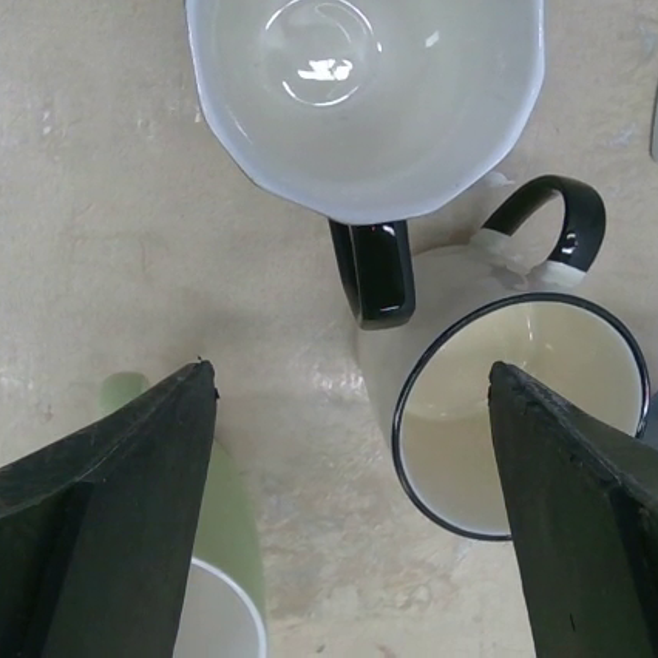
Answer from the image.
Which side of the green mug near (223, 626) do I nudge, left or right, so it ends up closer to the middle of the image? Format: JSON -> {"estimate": "left"}
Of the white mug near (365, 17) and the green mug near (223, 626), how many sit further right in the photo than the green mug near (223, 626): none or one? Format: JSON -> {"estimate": "one"}
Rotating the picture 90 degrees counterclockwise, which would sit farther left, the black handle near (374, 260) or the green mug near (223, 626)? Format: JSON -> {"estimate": "the black handle"}
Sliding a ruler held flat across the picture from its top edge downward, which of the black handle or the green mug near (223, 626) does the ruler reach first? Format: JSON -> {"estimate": "the black handle"}
